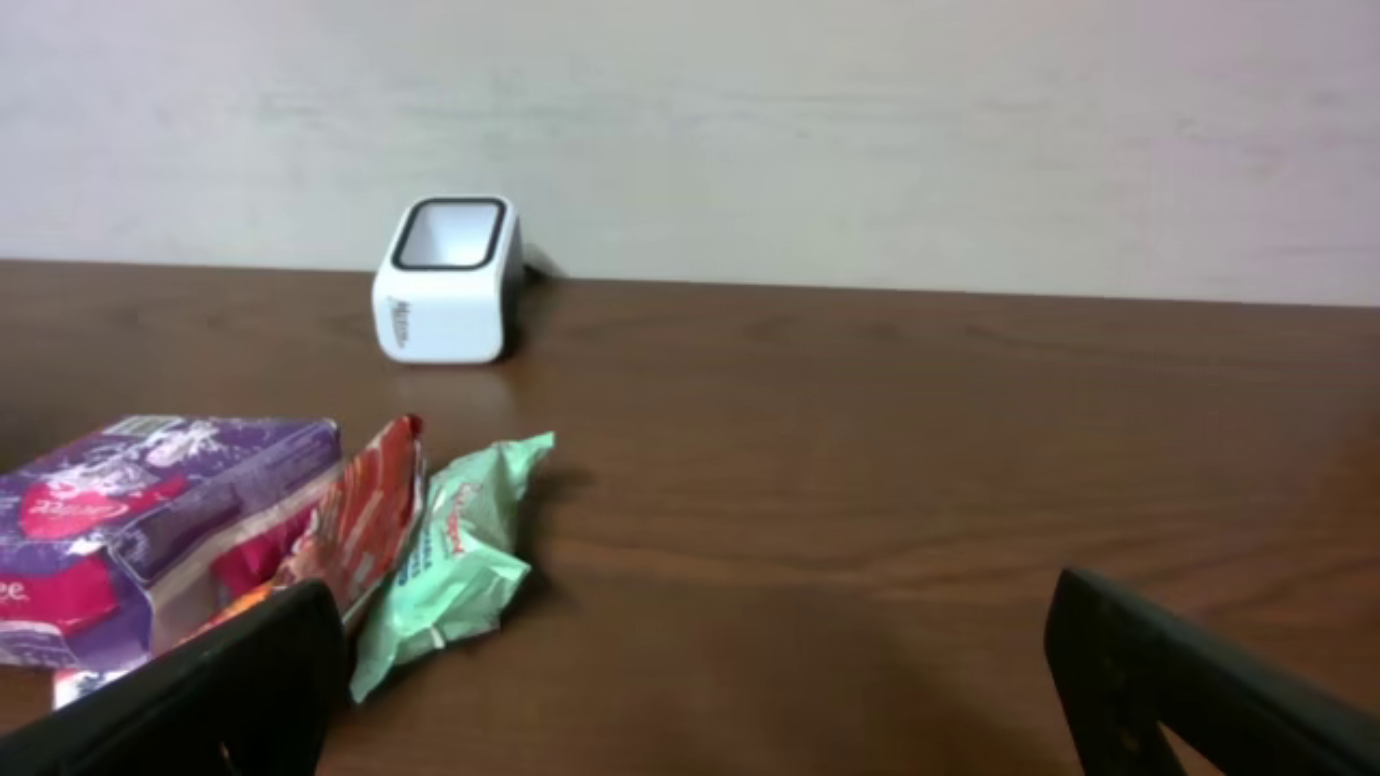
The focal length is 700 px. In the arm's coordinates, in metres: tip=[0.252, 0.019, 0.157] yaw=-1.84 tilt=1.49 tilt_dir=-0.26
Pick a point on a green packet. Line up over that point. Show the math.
Green packet: at (462, 572)
Going straight down, the gripper lands: below the image
Gap right in the image ≈ -0.088 m
Gap up in the image ≈ 0.130 m
Image right, in the arm's axes = (cos(yaw), sin(yaw)) = (cos(-1.84), sin(-1.84)) = (-0.266, -0.964)
Image up, in the arm's axes = (-sin(yaw), cos(yaw)) = (0.964, -0.266)
Move = gap right · image right + gap up · image up = -0.088 · (-0.266, -0.964) + 0.130 · (0.964, -0.266) = (0.149, 0.050) m
New position = tip + move = (0.252, 0.019) + (0.149, 0.050) = (0.401, 0.069) m
Length of the move = √(0.149² + 0.050²) = 0.157 m
Already lined up (within 0.02 m)? 0.157 ≥ 0.02, so no
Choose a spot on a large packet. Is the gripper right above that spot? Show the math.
Large packet: at (145, 514)
Going straight down, the gripper lands: below the image
Gap right in the image ≈ -0.194 m
Gap up in the image ≈ 0.125 m
Image right, in the arm's axes = (cos(yaw), sin(yaw)) = (cos(-1.84), sin(-1.84)) = (-0.266, -0.964)
Image up, in the arm's axes = (-sin(yaw), cos(yaw)) = (0.964, -0.266)
Move = gap right · image right + gap up · image up = -0.194 · (-0.266, -0.964) + 0.125 · (0.964, -0.266) = (0.172, 0.154) m
New position = tip + move = (0.252, 0.019) + (0.172, 0.154) = (0.424, 0.173) m
Length of the move = √(0.172² + 0.154²) = 0.231 m
Lined up (within 0.02 m)? 0.231 ≥ 0.02, so no
